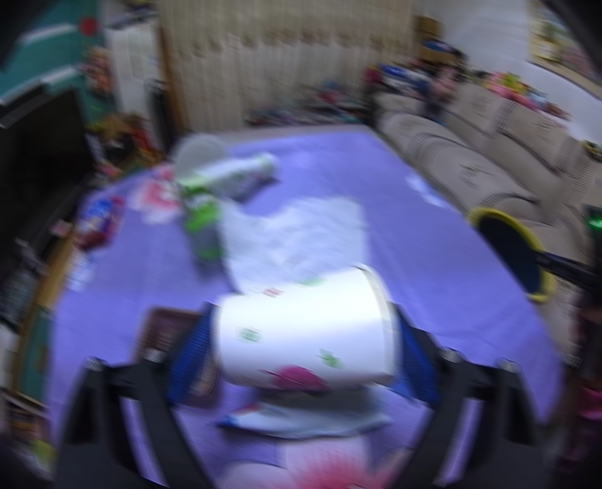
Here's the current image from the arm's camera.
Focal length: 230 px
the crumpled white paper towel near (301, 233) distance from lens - 25.2 cm
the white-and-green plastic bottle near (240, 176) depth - 28.3 cm
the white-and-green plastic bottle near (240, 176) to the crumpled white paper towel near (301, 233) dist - 11.3 cm
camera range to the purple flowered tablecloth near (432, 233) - 25.5 cm
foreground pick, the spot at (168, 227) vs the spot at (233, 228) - the spot at (233, 228)
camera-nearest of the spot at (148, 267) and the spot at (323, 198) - the spot at (148, 267)
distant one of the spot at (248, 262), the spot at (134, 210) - the spot at (134, 210)
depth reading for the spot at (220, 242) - 21.5 cm
